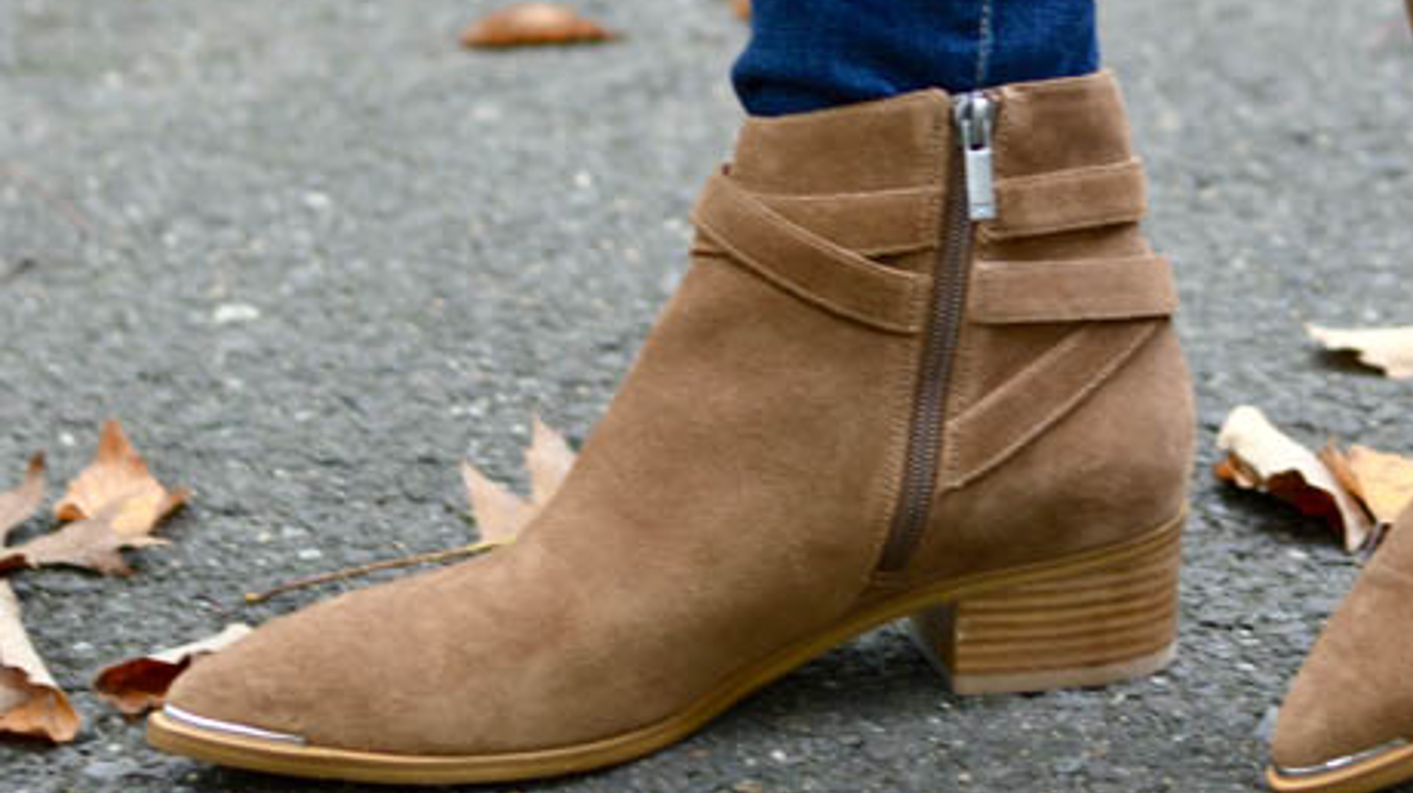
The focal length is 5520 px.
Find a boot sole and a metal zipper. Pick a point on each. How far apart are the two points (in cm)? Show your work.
Boot sole: pixel (950, 631), depth ≈ 142.9 cm
Metal zipper: pixel (944, 315), depth ≈ 139.7 cm
Difference across the image ≈ 8.5 cm
Depth difference = 142.9 - 139.7 = 3.2 cm
Total distance = sqrt(difference across the image^2 + depth difference^2) = sqrt(8.5^2 + 3.2^2) = 9.1 cm
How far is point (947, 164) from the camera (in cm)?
138.7
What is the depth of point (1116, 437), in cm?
141.5
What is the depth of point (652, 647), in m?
1.387
